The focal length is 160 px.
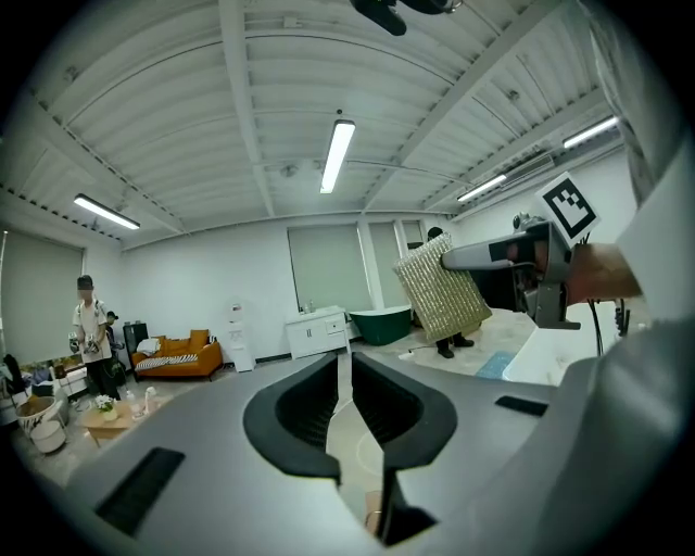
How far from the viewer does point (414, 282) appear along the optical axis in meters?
0.214

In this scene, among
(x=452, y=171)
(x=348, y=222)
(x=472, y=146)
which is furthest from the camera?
(x=348, y=222)

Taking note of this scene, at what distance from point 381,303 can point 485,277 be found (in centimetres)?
356.5

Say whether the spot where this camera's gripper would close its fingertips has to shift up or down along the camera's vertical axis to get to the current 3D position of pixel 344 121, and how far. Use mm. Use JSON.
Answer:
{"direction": "up", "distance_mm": 1417}

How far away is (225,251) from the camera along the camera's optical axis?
9.135ft

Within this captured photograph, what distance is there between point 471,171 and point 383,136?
2.193 m

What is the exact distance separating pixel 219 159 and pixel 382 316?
3.354 m

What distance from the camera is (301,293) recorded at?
320.3 cm

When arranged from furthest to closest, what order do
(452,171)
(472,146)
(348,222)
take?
(348,222), (452,171), (472,146)

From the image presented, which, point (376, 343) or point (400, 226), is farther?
point (400, 226)

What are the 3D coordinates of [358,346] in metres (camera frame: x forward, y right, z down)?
(2.949, 0.233, 1.378)

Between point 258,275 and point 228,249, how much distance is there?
2.705 feet

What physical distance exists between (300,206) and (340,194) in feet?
2.702

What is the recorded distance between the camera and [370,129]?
1.563 meters

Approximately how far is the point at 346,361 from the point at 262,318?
174.1cm

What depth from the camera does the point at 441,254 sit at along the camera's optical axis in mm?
192

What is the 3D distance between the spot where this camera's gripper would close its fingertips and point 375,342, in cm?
308.8

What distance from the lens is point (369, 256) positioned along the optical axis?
144.94 inches

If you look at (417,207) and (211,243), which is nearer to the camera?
(211,243)

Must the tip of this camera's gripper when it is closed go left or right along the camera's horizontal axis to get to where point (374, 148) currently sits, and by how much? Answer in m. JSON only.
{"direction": "right", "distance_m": 0.364}

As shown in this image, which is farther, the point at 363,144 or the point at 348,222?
the point at 348,222

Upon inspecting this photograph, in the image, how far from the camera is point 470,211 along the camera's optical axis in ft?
12.977

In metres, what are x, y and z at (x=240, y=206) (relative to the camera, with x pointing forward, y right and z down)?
(2.589, -1.943, -1.237)

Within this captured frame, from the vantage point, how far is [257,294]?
9.503 feet

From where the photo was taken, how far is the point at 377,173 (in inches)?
97.42

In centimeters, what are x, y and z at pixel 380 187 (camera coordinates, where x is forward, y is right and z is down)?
(269.6, 60.5, -154.9)

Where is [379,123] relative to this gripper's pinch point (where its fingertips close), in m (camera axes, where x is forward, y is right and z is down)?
(1.366, 0.371, -1.793)
